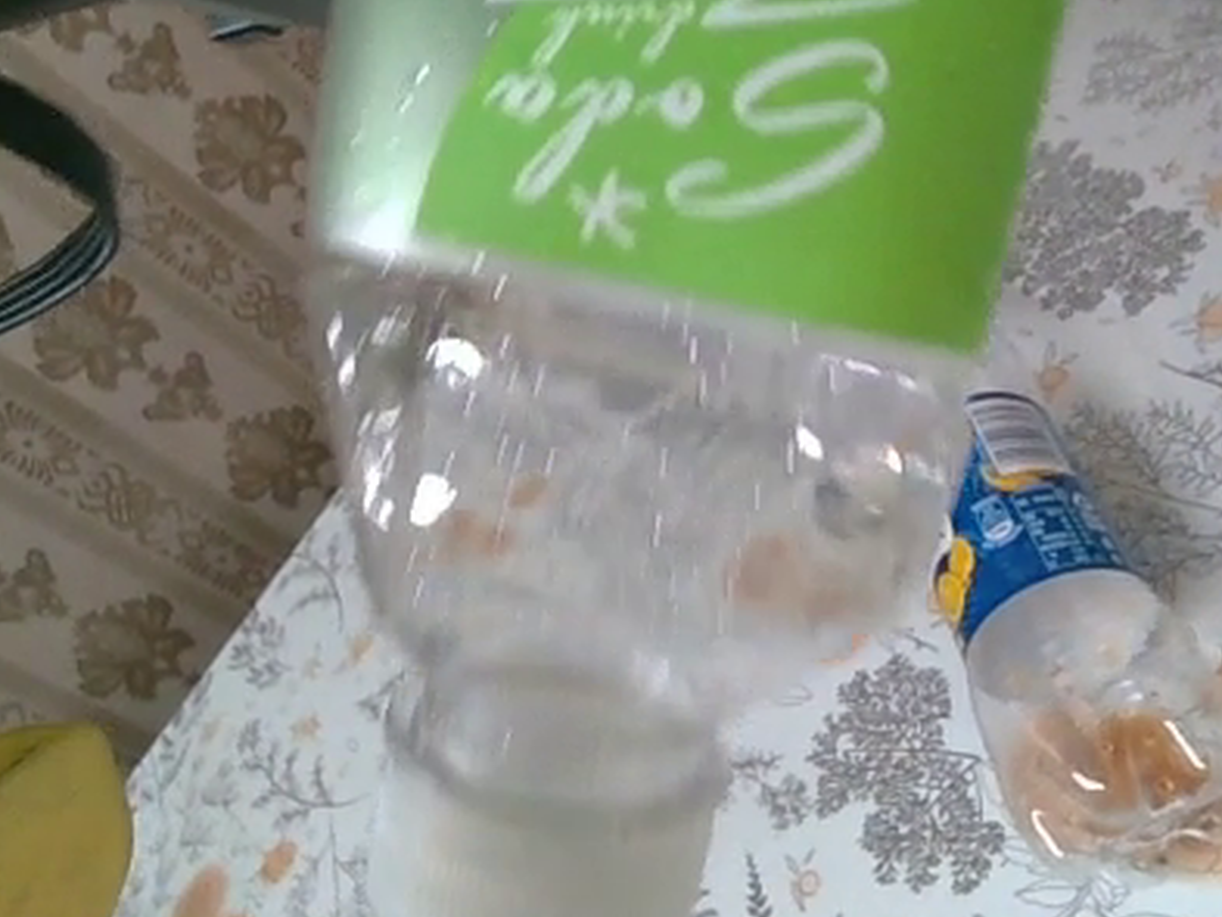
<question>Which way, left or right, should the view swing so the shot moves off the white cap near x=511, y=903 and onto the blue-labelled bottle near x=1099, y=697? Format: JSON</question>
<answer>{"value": "right"}</answer>
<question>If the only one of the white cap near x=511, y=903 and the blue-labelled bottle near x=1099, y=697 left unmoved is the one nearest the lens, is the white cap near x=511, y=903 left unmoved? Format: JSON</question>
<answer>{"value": "yes"}</answer>
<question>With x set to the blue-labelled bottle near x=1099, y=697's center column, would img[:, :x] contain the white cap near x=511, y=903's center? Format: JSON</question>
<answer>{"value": "yes"}</answer>
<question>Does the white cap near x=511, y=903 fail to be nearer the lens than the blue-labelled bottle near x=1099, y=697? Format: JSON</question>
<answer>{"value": "no"}</answer>
